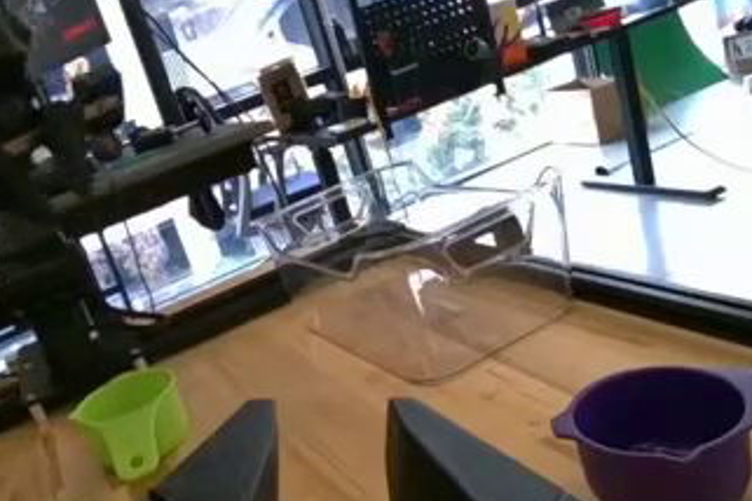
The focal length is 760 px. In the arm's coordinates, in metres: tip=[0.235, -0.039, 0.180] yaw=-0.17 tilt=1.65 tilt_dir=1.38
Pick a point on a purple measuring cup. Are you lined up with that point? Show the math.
Purple measuring cup: at (661, 422)
Where the gripper would land, going straight down: below the picture
Gap right in the picture ≈ 0.134 m
Gap up in the picture ≈ 0.236 m
Picture right, in the arm's axes = (cos(yaw), sin(yaw)) = (cos(-0.17), sin(-0.17)) = (0.986, -0.169)
Picture up, in the arm's axes = (-sin(yaw), cos(yaw)) = (0.169, 0.986)
Move = gap right × picture right + gap up × picture up = 0.134 × (0.986, -0.169) + 0.236 × (0.169, 0.986) = (0.172, 0.210) m
Goal = tip + move = (0.235, -0.039) + (0.172, 0.210) = (0.407, 0.171) m
Distance to move = √(0.172² + 0.210²) = 0.271 m
Lined up (within 0.02 m)? 0.271 ≥ 0.02, so no
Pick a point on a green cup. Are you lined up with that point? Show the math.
Green cup: at (130, 417)
Where the gripper would land, going straight down: below the picture
Gap right in the picture ≈ -0.163 m
Gap up in the picture ≈ 0.396 m
Picture right, in the arm's axes = (cos(yaw), sin(yaw)) = (cos(-0.17), sin(-0.17)) = (0.986, -0.169)
Picture up, in the arm's axes = (-sin(yaw), cos(yaw)) = (0.169, 0.986)
Move = gap right × picture right + gap up × picture up = -0.163 × (0.986, -0.169) + 0.396 × (0.169, 0.986) = (-0.094, 0.418) m
Goal = tip + move = (0.235, -0.039) + (-0.094, 0.418) = (0.141, 0.379) m
Distance to move = √((-0.094)² + 0.418²) = 0.428 m
Lined up (within 0.02 m)? 0.428 ≥ 0.02, so no
